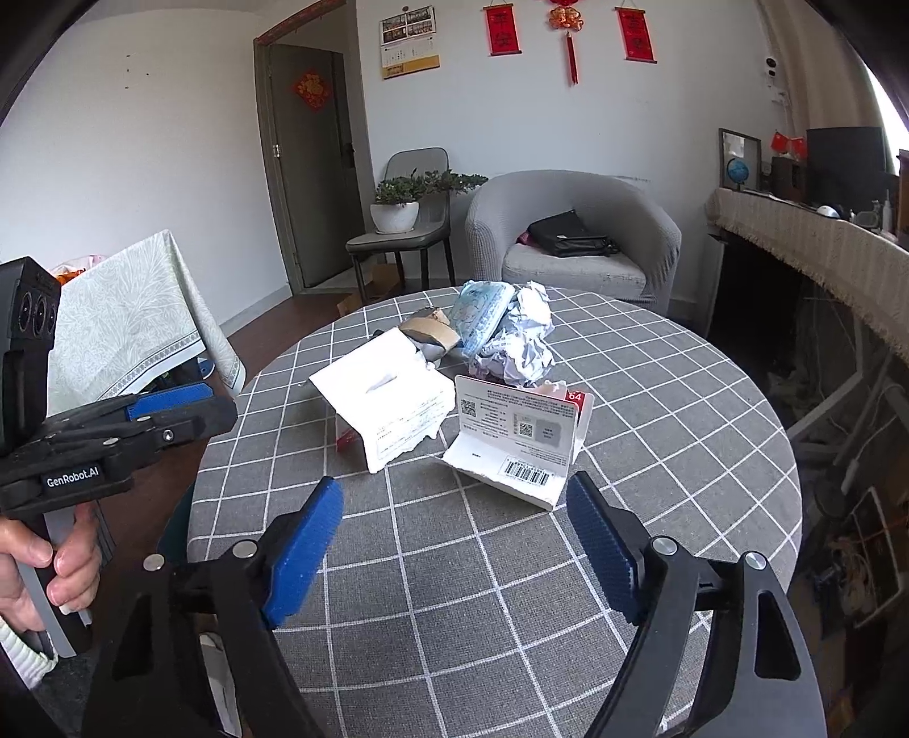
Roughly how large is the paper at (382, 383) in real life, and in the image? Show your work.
Physical span ≈ 7.1 cm
Opposite edges: (359, 347), (420, 441)
Span in pixels = √((420 − 359)² + (441 − 347)²) = 112 px
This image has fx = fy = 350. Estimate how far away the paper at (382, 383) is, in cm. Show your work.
Distance from the camera = focal length × physical span ÷ span in pixels = 350 × 7.1 ÷ 112 = 22.2 cm
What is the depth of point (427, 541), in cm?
16.6
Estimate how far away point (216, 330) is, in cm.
64.4
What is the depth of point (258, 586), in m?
0.06
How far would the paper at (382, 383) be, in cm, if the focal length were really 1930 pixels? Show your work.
Distance from the camera = focal length × physical span ÷ span in pixels = 1930 × 7.1 ÷ 112 = 122.3 cm
